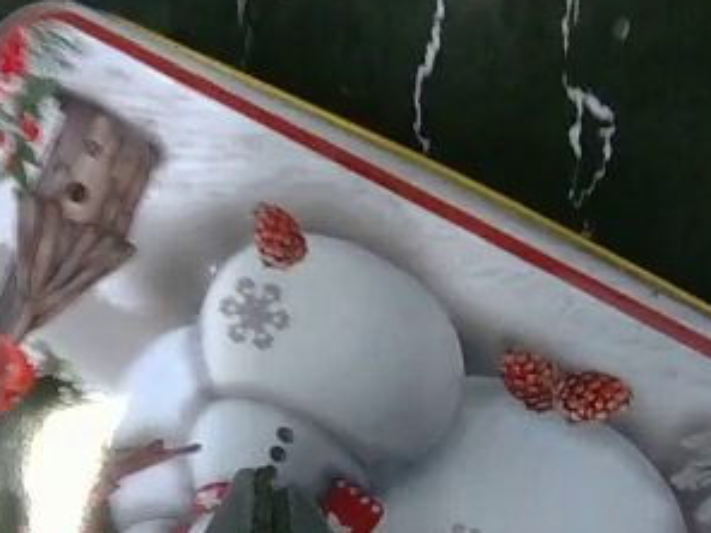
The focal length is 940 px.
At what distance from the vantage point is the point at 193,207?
0.152 metres

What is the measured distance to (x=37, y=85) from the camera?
0.155 m

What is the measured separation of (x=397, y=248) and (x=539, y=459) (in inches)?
1.54

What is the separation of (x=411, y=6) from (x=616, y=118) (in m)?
0.045

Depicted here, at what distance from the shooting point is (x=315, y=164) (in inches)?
5.84

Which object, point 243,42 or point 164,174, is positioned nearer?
point 164,174

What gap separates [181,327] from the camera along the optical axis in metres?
0.153

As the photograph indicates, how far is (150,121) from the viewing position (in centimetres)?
15.2

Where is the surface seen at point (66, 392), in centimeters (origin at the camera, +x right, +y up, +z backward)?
(-4.9, -2.1, -15.7)

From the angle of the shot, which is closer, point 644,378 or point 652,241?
point 644,378

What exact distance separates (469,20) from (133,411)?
99 mm

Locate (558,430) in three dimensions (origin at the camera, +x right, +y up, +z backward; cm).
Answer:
(3.1, -2.5, -14.5)

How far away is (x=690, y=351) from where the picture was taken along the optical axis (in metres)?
0.142

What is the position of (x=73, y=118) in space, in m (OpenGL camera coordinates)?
(-0.046, 0.024, -0.154)

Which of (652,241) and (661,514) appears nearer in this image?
(661,514)

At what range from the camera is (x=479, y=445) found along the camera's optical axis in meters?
0.146

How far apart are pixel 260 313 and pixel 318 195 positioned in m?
0.020

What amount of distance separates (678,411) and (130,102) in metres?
0.098

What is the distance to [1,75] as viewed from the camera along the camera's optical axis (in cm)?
15.6

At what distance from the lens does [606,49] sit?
0.184 m

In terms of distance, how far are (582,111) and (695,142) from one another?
2.1 centimetres
